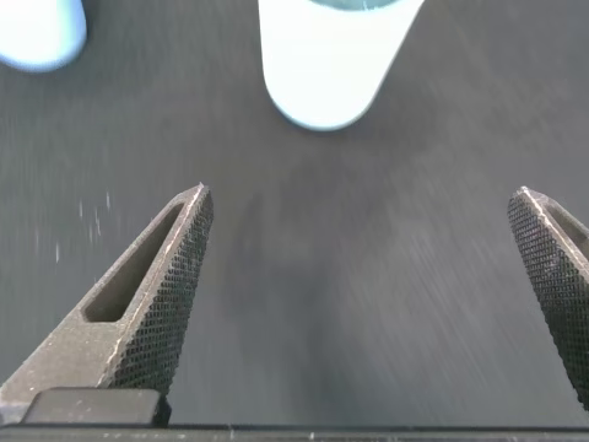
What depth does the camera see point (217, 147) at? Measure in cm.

23.2

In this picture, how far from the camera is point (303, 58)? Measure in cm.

16.9

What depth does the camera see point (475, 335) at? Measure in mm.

208

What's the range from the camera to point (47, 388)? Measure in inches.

2.6

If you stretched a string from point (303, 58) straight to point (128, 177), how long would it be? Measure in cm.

12.1

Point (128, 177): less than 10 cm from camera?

No.

